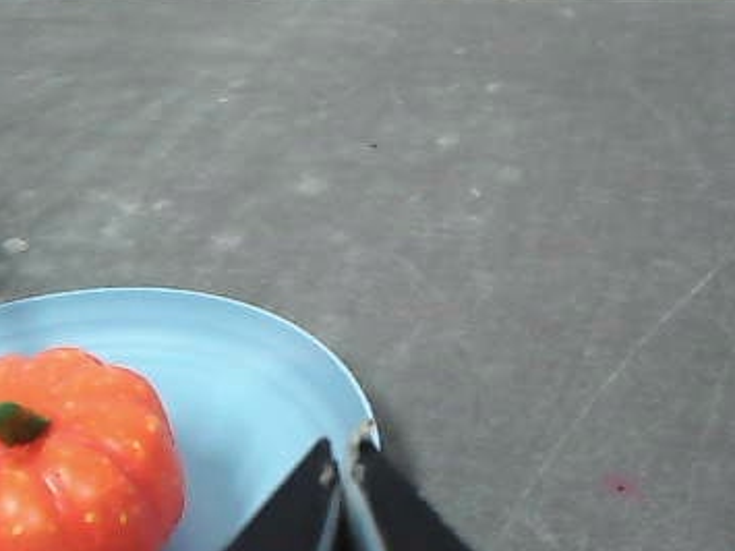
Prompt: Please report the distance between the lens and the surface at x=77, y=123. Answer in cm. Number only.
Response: 56.2

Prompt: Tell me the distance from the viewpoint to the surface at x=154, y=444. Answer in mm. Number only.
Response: 246

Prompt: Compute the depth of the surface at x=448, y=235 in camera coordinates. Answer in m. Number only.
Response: 0.428

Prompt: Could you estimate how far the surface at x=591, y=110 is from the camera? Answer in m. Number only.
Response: 0.537

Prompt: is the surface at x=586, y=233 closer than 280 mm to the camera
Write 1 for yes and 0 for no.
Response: 0

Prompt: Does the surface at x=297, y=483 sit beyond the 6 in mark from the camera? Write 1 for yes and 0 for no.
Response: 0

